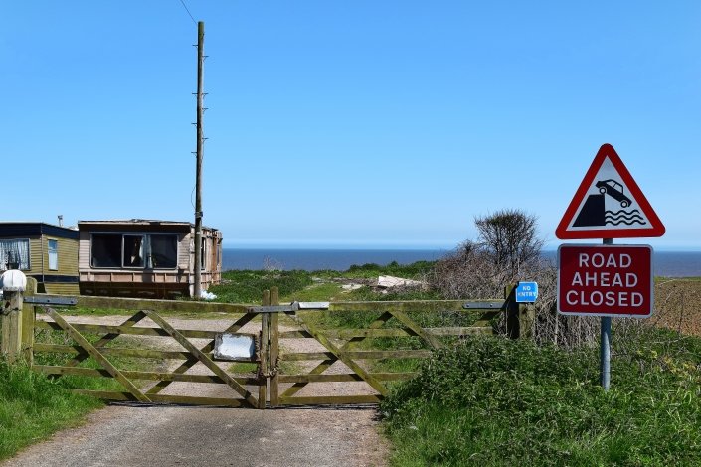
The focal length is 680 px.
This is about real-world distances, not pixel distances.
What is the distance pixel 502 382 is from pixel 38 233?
20.3 m

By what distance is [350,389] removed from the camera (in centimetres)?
945

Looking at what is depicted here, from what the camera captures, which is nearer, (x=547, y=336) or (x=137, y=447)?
(x=137, y=447)

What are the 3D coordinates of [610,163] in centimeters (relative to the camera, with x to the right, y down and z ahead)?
(224, -61, 590)

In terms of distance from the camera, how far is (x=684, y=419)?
18.9 ft

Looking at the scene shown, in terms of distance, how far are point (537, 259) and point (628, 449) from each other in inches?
547

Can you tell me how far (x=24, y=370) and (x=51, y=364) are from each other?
1.69 meters

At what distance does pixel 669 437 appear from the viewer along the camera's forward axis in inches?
205

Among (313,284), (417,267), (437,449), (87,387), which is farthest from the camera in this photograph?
(417,267)

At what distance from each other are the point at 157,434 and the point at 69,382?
7.05 feet

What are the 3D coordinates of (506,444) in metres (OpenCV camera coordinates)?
(1.22, 1.65, 5.34)

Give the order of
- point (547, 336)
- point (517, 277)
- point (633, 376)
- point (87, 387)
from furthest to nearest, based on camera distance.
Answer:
point (517, 277)
point (547, 336)
point (87, 387)
point (633, 376)

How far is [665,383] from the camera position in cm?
696

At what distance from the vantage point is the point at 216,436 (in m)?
6.70

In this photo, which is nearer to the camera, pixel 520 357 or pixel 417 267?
pixel 520 357

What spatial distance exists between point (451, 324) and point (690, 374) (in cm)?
580

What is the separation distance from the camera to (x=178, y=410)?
782 cm

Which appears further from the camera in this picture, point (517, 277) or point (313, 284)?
point (313, 284)

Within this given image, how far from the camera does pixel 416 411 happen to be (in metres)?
6.77

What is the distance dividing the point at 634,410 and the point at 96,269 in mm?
22976

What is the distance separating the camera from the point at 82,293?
2569cm

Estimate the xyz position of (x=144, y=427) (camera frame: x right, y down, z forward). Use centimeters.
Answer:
(-212, 200, 702)

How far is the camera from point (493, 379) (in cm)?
671
